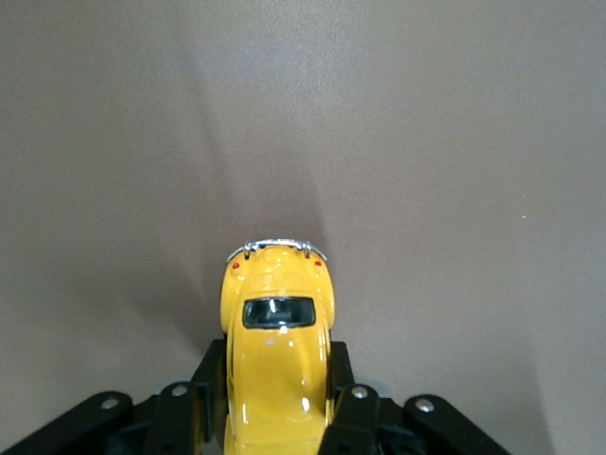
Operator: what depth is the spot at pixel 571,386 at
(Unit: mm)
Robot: Roughly 191mm.
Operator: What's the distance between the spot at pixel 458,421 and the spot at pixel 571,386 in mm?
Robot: Roughly 137mm.
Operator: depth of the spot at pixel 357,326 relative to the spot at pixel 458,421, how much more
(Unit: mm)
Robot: Roughly 70mm.
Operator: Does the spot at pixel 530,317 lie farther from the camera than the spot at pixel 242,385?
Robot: Yes.
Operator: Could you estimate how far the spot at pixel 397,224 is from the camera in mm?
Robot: Roughly 169mm.
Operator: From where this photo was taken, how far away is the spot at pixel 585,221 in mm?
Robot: Roughly 183mm.
